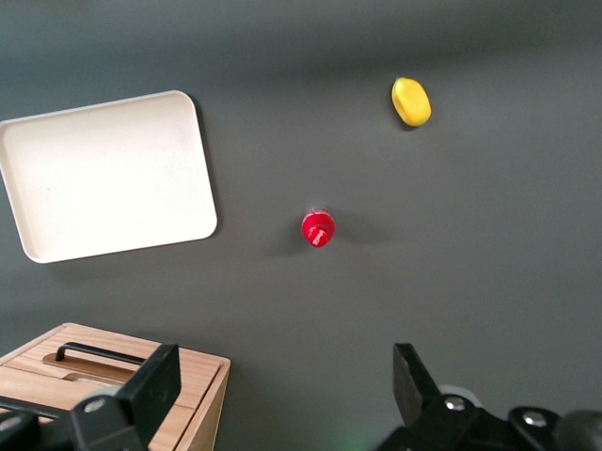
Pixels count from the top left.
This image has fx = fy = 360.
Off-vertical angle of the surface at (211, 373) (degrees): 1°
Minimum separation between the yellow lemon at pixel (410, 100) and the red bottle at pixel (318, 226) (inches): 7.8 in
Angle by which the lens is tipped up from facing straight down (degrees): 8°
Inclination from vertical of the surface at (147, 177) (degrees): 90°
